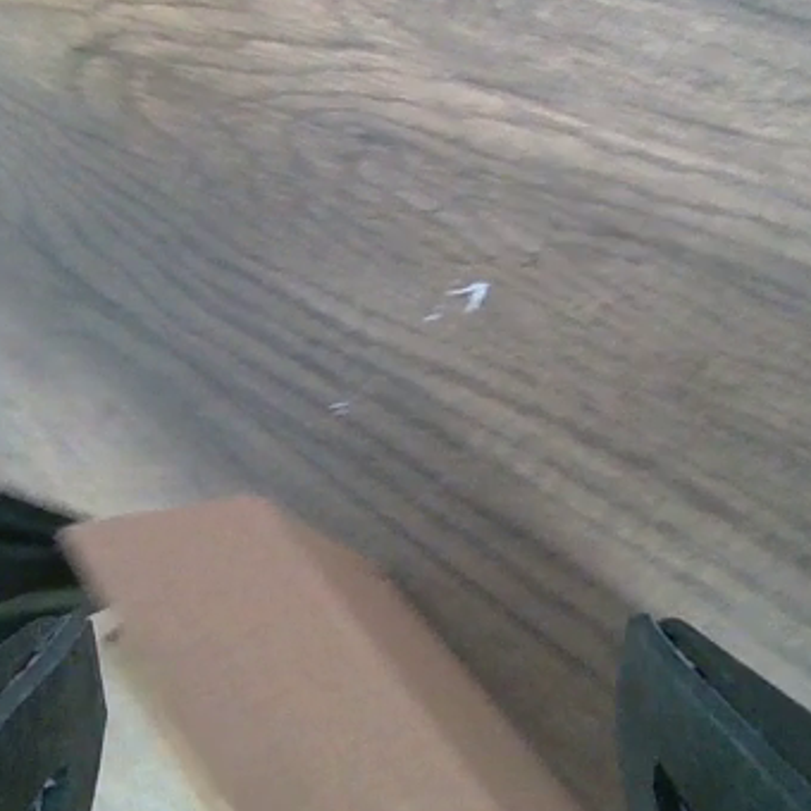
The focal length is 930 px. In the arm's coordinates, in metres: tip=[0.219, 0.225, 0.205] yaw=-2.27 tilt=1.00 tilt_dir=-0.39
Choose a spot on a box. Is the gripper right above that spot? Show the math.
Box: at (378, 783)
Going straight down, the gripper lands at: (665, 775)
Gap right in the picture ≈ -0.037 m
Gap up in the picture ≈ -0.006 m
Picture right, in the arm's axes = (cos(yaw), sin(yaw)) = (cos(-2.27), sin(-2.27)) = (-0.644, -0.765)
Picture up, in the arm's axes = (-sin(yaw), cos(yaw)) = (0.765, -0.644)
Move = gap right × picture right + gap up × picture up = -0.037 × (-0.644, -0.765) + (-0.006) × (0.765, -0.644) = (0.019, 0.032) m
Goal = tip + move = (0.219, 0.225) + (0.019, 0.032) = (0.238, 0.257) m
Length of the move = √(0.019² + 0.032²) = 0.037 m
Lined up (within 0.02 m)? 0.037 ≥ 0.02, so no
